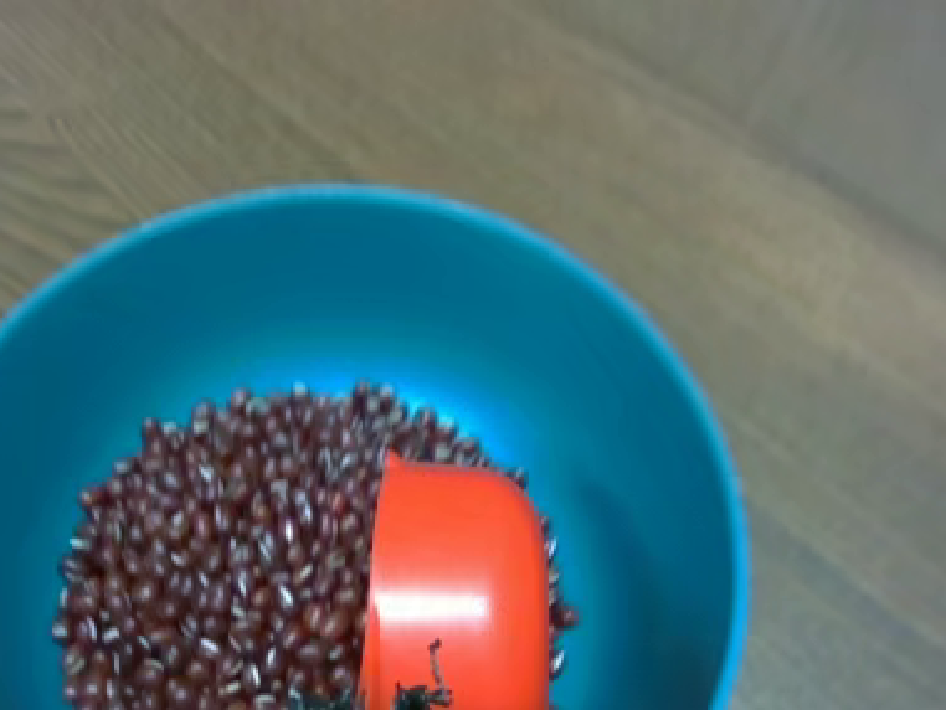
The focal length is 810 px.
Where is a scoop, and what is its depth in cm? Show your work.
Location: (458, 574)
Endpoints: (367, 619), (548, 637)
Apparent size = sqrt((548 - 367)^2 + (637 - 619)^2) = 182 px
Real size: about 2.9 cm
Depth = focal length * real size / apparent size = 810 * 2.9 / 182 = 12.9 cm
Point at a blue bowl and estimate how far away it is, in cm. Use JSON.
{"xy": [326, 286], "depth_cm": 21.8}
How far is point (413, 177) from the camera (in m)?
0.352
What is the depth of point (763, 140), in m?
0.371
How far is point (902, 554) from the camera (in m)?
0.269
